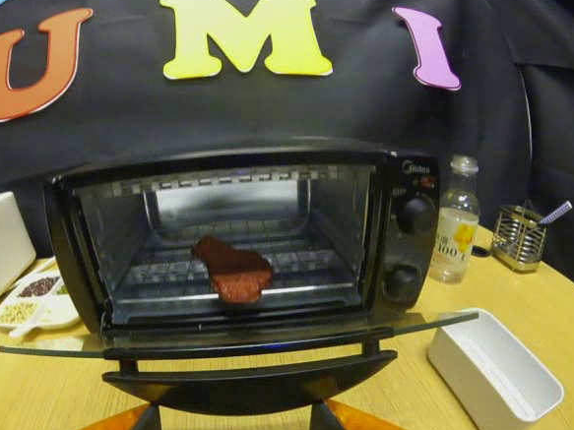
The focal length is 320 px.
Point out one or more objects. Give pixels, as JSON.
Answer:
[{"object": "electric oven", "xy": [242, 238]}]

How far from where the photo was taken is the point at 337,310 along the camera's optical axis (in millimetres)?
276

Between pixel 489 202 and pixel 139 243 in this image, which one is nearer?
pixel 139 243

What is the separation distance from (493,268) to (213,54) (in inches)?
25.13

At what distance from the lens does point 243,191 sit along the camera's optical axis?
49.9 cm

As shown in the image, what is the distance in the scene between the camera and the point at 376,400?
200 mm

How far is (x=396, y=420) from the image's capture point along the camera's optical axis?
178mm

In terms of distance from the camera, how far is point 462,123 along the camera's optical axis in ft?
2.184

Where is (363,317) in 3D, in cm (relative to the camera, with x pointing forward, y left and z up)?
(27.8, -7.6, -10.6)

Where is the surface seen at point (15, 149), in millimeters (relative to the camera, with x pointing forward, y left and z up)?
(424, 498, 181)

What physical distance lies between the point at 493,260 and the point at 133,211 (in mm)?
567

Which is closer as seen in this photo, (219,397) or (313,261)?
(219,397)

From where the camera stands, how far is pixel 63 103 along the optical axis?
1.464 feet

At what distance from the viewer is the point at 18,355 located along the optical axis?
0.210 meters

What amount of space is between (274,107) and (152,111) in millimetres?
220

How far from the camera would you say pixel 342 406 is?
116 millimetres

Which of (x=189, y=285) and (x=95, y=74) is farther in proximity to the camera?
(x=95, y=74)

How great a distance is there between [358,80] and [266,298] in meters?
0.548
